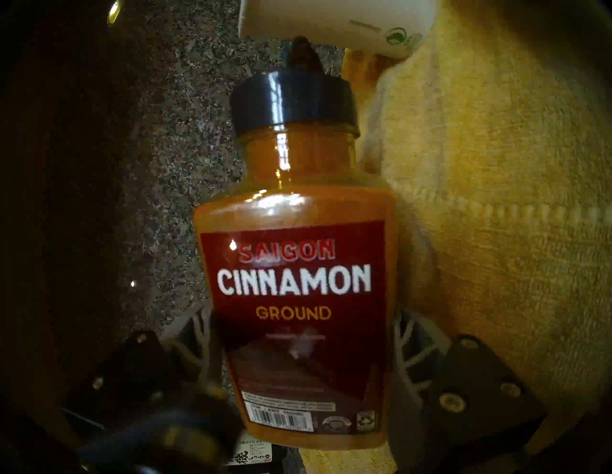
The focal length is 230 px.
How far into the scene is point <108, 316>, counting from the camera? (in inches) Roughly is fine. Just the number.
14
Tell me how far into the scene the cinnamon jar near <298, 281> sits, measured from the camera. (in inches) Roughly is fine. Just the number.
3
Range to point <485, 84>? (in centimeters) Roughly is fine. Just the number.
8
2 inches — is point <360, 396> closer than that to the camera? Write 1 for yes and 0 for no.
0
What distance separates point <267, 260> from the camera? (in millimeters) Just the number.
83
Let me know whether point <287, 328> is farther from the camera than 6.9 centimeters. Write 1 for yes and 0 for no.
1
